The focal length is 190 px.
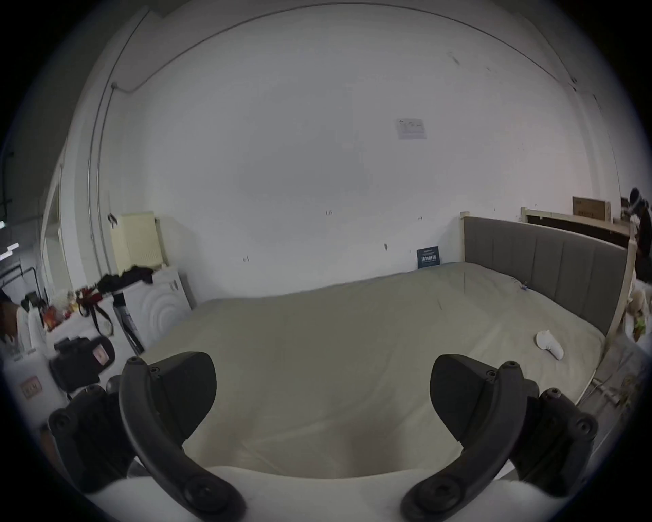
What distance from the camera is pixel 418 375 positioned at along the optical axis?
1.427 feet

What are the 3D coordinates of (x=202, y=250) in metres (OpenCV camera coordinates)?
(-0.970, -0.081, 1.311)

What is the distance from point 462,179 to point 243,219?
1.619 metres

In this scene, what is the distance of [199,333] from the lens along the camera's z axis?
844 millimetres

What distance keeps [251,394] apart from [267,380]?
0.069 metres

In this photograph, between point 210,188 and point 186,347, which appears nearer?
point 186,347

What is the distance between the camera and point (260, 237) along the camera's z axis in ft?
4.161

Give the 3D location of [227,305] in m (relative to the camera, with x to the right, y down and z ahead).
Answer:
(-0.671, 0.300, 1.176)

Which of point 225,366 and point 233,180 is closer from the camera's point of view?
point 225,366

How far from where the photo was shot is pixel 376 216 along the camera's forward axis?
121.2 cm

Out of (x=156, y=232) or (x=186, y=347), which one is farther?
(x=156, y=232)

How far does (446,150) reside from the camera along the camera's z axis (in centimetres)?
107.0

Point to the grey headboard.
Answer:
[543, 268]

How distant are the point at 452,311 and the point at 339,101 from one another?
140.8cm

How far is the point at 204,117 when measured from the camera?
3.426 ft

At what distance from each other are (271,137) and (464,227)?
1.455m

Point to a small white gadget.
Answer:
[549, 344]

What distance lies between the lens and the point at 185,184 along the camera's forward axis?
1182 millimetres

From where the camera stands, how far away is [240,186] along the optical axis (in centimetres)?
118.7
